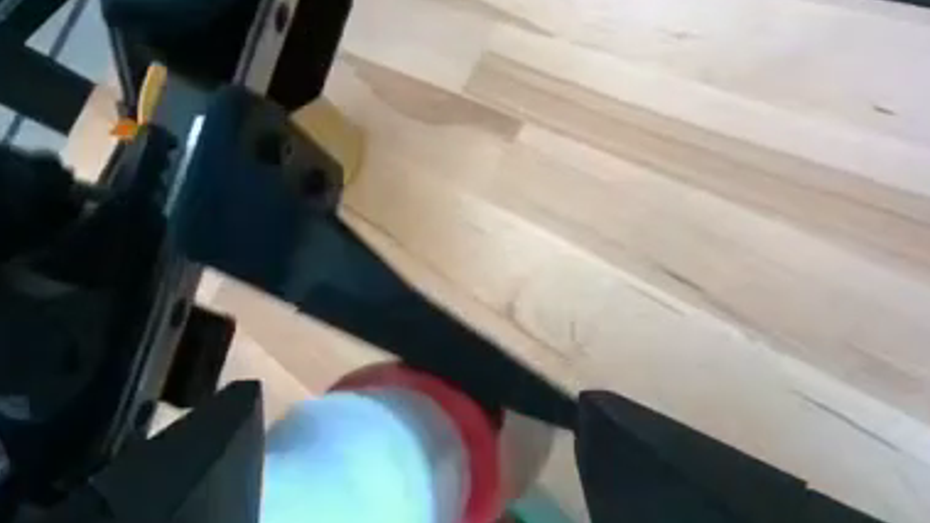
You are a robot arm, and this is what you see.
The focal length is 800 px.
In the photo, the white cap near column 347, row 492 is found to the left of the gripper.
